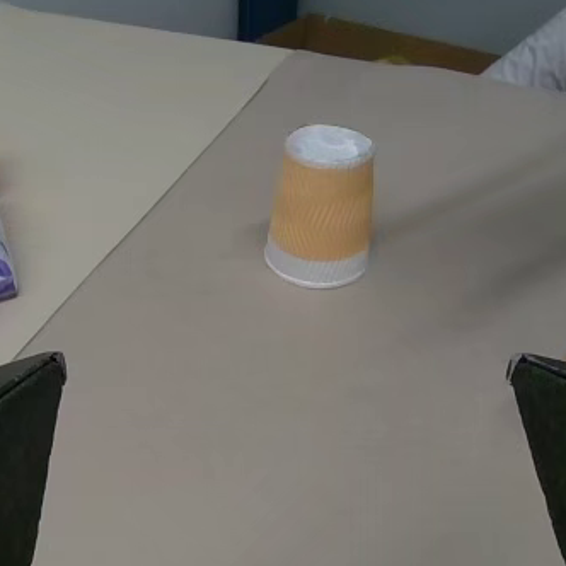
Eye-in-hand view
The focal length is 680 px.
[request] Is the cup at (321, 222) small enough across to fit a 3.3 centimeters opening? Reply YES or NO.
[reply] NO
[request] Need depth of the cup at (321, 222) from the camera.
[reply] Roughly 41.4 centimeters from the viewpoint.
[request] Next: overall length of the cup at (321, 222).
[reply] That's around 10.1 centimeters.
